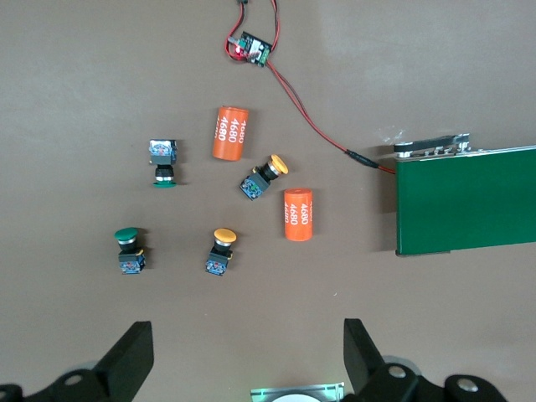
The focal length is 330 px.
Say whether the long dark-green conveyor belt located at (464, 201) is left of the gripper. no
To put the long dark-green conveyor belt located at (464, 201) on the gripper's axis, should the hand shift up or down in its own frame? In the gripper frame, pointing straight at the long dark-green conveyor belt located at (464, 201) requires the gripper to move up.
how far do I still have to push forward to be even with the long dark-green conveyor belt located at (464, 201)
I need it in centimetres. The long dark-green conveyor belt located at (464, 201) is 32.4 centimetres ahead.
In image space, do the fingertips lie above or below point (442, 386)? In the photo, the fingertips are above point (442, 386).
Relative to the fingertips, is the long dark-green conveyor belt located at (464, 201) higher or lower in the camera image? The long dark-green conveyor belt located at (464, 201) is higher in the camera image.
